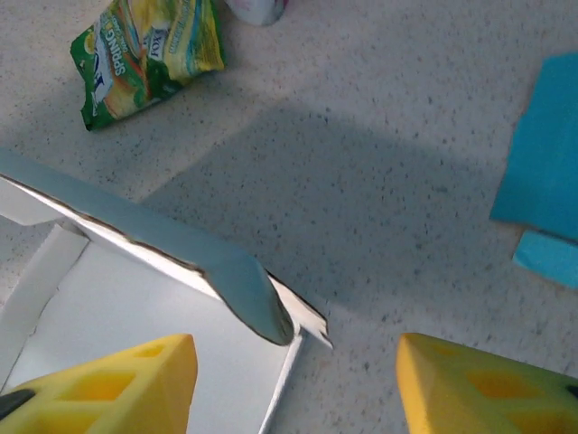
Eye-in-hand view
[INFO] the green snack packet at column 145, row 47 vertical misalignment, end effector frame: 7.2 cm up
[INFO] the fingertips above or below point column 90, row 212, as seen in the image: below
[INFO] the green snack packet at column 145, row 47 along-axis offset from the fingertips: 25.0 cm
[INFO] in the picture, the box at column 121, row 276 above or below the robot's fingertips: above
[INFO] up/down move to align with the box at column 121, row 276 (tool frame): 8.8 cm down
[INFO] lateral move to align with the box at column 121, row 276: 13.4 cm left
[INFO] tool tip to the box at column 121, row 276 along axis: 15.8 cm
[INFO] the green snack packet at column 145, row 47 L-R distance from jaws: 12.0 cm left
